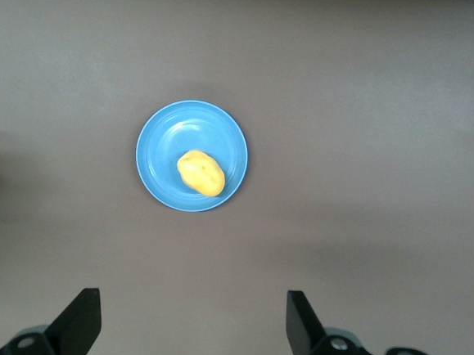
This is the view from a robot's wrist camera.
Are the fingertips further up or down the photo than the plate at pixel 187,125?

The fingertips are further down in the photo.

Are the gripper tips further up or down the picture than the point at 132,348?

The gripper tips are further up in the picture.

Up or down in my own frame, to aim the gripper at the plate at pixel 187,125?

Move up.

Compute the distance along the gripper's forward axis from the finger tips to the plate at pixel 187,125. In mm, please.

Roughly 429 millimeters.

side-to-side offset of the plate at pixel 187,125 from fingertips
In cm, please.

Best guess: 4.0 centimeters left.

